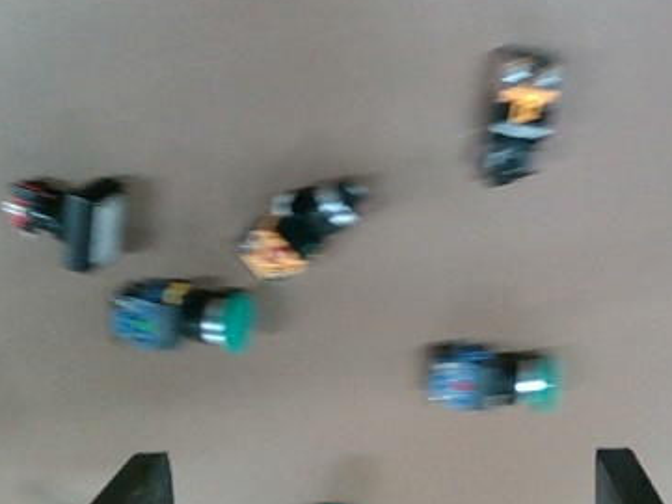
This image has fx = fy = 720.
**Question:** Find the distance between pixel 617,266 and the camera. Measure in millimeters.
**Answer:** About 439 mm

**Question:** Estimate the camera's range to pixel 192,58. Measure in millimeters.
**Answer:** About 414 mm

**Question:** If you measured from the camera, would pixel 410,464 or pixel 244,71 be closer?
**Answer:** Pixel 244,71

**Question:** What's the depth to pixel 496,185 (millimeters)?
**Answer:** About 406 mm

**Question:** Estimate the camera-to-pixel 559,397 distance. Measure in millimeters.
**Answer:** About 485 mm

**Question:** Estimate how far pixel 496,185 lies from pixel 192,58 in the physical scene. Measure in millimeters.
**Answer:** About 187 mm

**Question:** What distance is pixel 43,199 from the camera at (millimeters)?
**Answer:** About 446 mm

